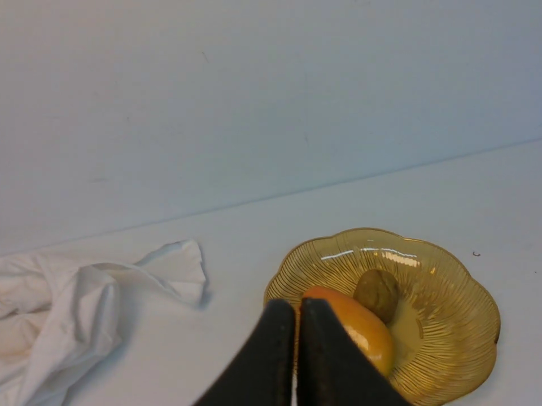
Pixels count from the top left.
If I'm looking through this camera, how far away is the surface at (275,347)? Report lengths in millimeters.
approx. 91 mm
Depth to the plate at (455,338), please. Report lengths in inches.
approx. 21.2 in
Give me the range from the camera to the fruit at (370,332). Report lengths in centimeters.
approx. 49.3 cm
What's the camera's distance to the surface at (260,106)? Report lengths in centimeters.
approx. 65.9 cm
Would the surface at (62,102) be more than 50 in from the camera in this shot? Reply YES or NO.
NO
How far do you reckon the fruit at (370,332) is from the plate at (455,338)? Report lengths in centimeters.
approx. 11.2 cm
